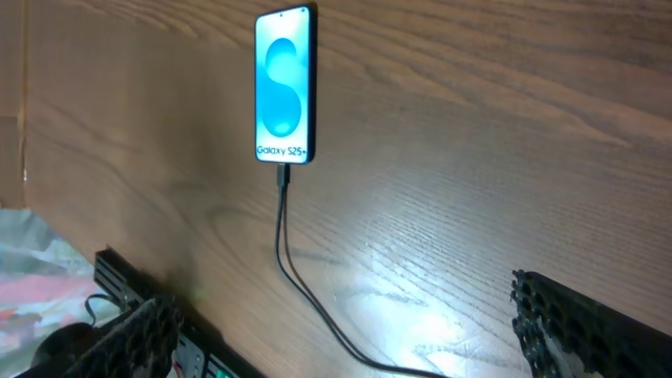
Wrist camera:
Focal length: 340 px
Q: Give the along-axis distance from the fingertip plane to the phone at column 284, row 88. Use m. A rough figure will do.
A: Approximately 0.29 m.
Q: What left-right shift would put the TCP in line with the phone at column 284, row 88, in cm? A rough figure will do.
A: 5 cm to the left.
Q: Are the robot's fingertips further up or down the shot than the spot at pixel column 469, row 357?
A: Up.
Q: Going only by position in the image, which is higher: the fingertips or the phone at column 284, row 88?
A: The phone at column 284, row 88.
